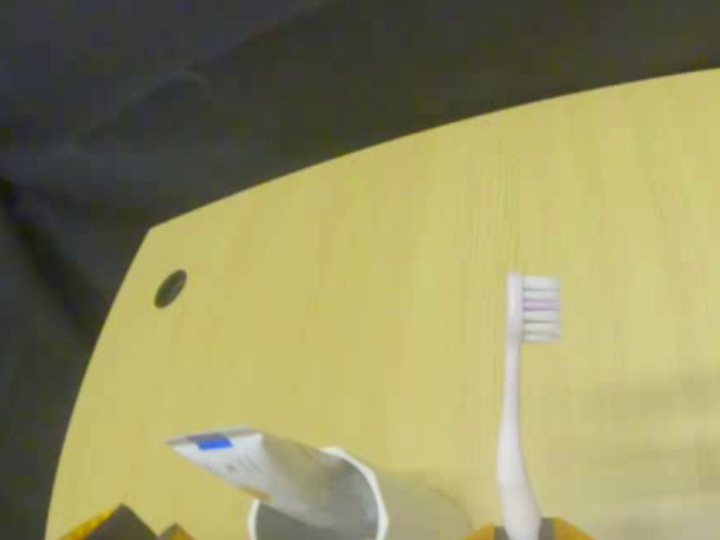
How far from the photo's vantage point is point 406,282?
1.477 feet

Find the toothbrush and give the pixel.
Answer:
(514,480)

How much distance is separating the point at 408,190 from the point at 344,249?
93 millimetres

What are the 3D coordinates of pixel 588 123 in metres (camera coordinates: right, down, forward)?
(0.210, -0.166, 0.467)

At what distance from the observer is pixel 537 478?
280 millimetres

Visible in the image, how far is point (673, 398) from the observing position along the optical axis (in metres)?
0.263

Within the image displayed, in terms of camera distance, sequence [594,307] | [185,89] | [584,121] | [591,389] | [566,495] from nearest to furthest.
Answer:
[566,495], [591,389], [594,307], [584,121], [185,89]

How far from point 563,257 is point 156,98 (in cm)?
58.2

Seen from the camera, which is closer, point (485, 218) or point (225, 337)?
point (485, 218)

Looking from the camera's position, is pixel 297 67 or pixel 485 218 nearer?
pixel 485 218

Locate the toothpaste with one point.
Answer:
(269, 462)

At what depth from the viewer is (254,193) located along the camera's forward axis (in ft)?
2.372

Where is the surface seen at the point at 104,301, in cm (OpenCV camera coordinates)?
(-54.7, 5.9, 104.5)

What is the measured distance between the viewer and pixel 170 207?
86.3 centimetres

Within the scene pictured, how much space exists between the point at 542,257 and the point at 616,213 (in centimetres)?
7.1

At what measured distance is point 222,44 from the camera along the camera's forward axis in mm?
574

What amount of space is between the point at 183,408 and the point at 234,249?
229 mm

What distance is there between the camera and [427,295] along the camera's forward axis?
16.83 inches

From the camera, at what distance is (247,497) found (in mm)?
391
